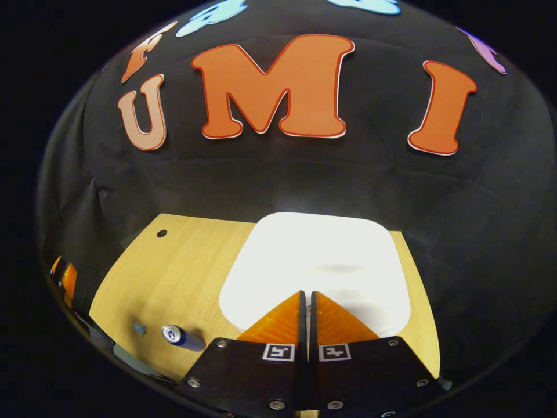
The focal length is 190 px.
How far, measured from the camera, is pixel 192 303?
39.9 cm

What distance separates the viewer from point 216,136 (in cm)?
42.5

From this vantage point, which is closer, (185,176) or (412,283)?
(412,283)

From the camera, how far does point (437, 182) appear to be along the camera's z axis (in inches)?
14.57

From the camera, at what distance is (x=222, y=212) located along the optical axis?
0.66 meters

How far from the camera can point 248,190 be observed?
550mm

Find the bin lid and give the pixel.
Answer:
(316, 261)

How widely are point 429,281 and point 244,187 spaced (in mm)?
808

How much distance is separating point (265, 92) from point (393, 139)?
304 millimetres

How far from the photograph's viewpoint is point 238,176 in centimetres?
51.4

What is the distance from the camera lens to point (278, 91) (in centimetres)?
31.3

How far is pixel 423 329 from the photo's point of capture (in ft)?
0.83

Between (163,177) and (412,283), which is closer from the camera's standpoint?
(412,283)

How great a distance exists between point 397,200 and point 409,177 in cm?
9.3

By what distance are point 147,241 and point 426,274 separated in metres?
1.13

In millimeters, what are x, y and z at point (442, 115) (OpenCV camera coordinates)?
(356, -252, 242)

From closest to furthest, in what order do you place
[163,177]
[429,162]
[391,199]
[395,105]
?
[395,105] < [429,162] < [391,199] < [163,177]

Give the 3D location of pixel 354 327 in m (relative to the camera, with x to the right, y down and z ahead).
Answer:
(0.041, 0.080, 0.082)
